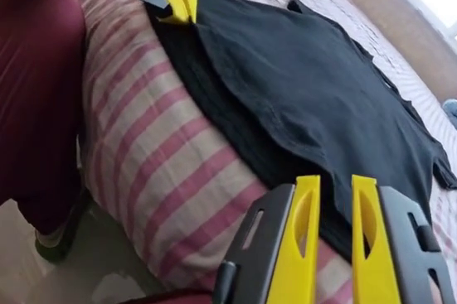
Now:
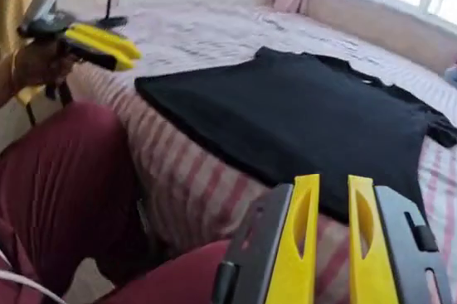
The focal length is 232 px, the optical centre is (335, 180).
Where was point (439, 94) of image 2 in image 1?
[439, 122]
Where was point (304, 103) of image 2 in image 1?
[331, 91]
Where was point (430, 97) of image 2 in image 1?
[431, 122]
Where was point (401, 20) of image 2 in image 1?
[427, 33]
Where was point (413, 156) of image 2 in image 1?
[424, 205]
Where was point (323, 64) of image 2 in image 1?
[350, 46]
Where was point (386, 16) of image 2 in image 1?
[415, 23]
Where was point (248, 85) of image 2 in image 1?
[271, 38]
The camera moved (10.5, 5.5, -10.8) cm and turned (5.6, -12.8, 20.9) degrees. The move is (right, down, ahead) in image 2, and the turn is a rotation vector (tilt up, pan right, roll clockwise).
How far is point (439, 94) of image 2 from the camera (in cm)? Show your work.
Match in image 1: (439, 122)
Lens distortion: too large to triangulate
Depth by eye ≈ 120.4 cm
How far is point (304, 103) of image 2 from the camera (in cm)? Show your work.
Match in image 1: (331, 91)
Lens distortion: small
With the camera's turn undone = (331, 91) rotated by (-5.6, 12.8, -20.9) degrees = (355, 113)
Disparity in x = 355 - 304 = 51 px
Pixels from centre = 355 - 335 = 20 px
Depth = (focal length × move right - pixels from centre × move ahead) / disparity = (232 × 10.5 - 20 × (-10.8)) / 51 = (2436 - (-216)) / 51 = 2652 / 51 = 52.0 cm
